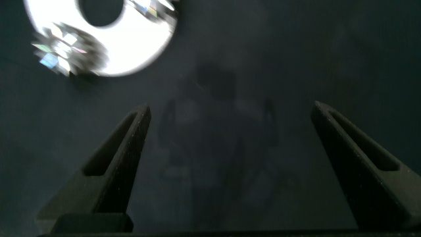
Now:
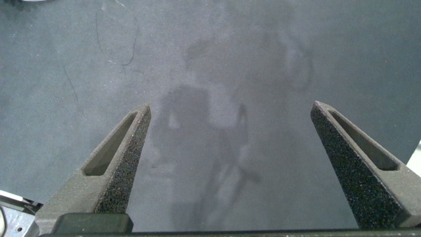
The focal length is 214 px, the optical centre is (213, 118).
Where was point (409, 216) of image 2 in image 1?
on the gripper
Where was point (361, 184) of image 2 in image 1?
on the gripper
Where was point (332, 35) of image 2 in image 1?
out of view
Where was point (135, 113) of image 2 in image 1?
on the gripper
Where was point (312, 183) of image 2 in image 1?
out of view
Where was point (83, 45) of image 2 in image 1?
hidden
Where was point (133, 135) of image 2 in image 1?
on the gripper
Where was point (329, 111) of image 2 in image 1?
on the gripper
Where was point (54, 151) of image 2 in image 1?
hidden
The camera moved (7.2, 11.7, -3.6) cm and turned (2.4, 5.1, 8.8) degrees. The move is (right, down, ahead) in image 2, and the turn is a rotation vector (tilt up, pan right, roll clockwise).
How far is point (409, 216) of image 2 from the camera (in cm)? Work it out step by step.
Match in image 1: it moves with the camera, so can't triangulate
Estimated depth ≈ 6.5 cm
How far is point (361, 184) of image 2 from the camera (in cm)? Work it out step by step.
Match in image 1: it moves with the camera, so can't triangulate
Estimated depth ≈ 8.3 cm
